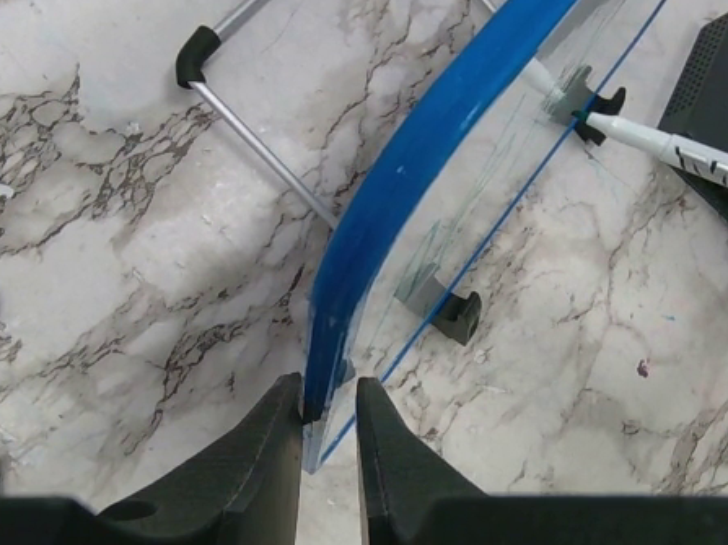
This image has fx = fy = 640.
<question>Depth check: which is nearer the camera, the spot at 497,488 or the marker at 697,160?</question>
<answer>marker at 697,160</answer>
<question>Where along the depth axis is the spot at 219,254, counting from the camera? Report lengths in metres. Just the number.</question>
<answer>0.261</answer>
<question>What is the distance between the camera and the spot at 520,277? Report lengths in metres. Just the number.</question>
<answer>0.322</answer>
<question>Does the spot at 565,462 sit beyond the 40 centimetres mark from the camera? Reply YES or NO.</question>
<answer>NO</answer>
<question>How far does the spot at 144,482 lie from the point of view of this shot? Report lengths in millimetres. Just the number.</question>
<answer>237</answer>
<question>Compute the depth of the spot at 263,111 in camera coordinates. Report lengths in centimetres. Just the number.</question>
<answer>27.7</answer>
